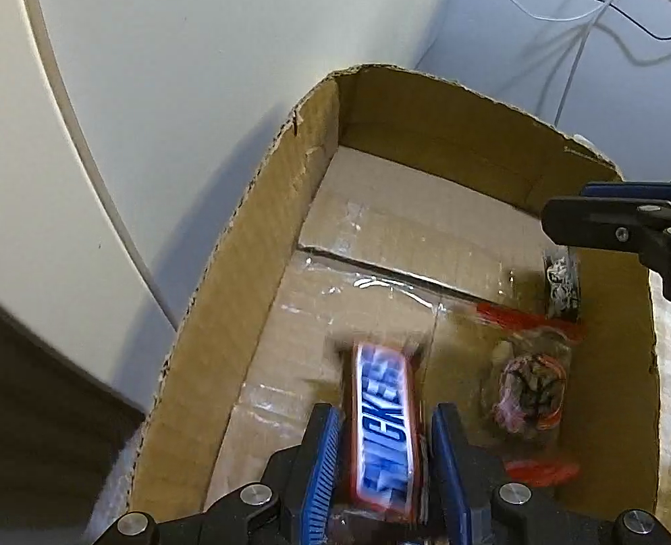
(1) Determine whether the spot at (x=157, y=157) or the spot at (x=222, y=393) is closer to the camera.
A. the spot at (x=222, y=393)
B. the spot at (x=157, y=157)
Solution: B
(2) Which one is farther, camera-wise: the spot at (x=630, y=402) or the spot at (x=65, y=154)?
A. the spot at (x=65, y=154)
B. the spot at (x=630, y=402)
Solution: B
(3) Estimate the camera's range to the spot at (x=515, y=219).
A. 5.2 centimetres
B. 11.0 centimetres
C. 23.1 centimetres
D. 2.5 centimetres
Solution: C
(4) How far does the spot at (x=630, y=402) sit from the spot at (x=157, y=157)?
A. 20.0 centimetres
B. 34.8 centimetres
Solution: A
(5) What's the distance to the spot at (x=131, y=50) from the camera position?
A. 34.6 centimetres
B. 17.1 centimetres
C. 4.2 centimetres
D. 8.5 centimetres
Solution: D
(6) Work out how far the spot at (x=104, y=94) is from the camera's viewpoint.
A. 8.5 centimetres
B. 5.2 centimetres
C. 13.8 centimetres
Solution: A
(7) Can you measure the spot at (x=104, y=94) to the spot at (x=515, y=219)?
A. 5.0 centimetres
B. 2.4 centimetres
C. 10.5 centimetres
D. 22.1 centimetres
Solution: D
